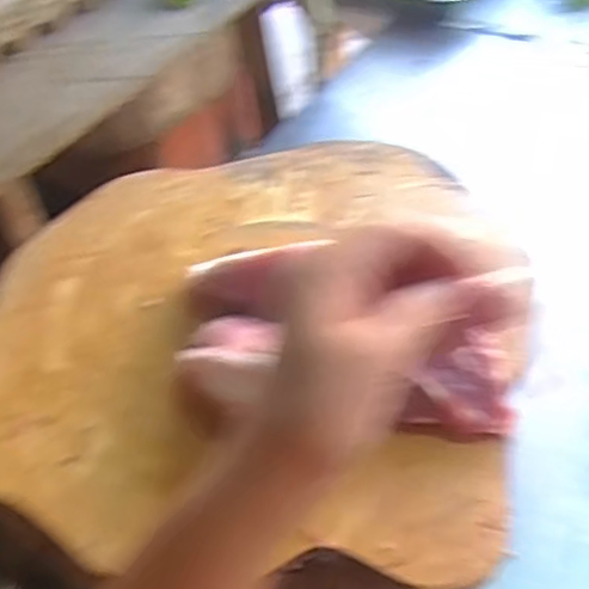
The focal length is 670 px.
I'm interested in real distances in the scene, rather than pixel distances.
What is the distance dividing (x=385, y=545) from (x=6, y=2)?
584mm

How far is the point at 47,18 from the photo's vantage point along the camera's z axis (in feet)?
2.213

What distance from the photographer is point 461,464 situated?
407mm

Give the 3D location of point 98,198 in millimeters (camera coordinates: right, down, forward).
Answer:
(-173, -85, 597)

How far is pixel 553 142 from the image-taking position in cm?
80.3

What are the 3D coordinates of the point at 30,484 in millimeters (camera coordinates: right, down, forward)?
(-160, 115, 420)

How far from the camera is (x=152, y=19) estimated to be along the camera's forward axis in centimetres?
71.3

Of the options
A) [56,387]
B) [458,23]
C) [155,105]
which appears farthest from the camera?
[458,23]

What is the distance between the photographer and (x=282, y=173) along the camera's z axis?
60.5 centimetres

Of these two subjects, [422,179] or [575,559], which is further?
[422,179]

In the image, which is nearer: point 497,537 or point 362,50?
point 497,537

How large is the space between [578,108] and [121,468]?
2.269 feet

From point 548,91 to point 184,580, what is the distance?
777 mm

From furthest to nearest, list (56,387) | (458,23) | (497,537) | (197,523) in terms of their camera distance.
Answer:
(458,23) → (56,387) → (497,537) → (197,523)

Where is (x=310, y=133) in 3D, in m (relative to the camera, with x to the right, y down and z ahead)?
(0.019, -0.194, 0.800)

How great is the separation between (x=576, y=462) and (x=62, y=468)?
1.186 ft

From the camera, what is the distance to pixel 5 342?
1.612 ft

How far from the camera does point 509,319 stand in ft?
1.004

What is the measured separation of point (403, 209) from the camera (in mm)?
560

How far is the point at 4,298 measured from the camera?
52.1 centimetres

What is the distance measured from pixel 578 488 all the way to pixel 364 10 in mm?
686

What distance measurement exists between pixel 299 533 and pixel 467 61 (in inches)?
27.53

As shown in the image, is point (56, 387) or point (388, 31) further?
point (388, 31)
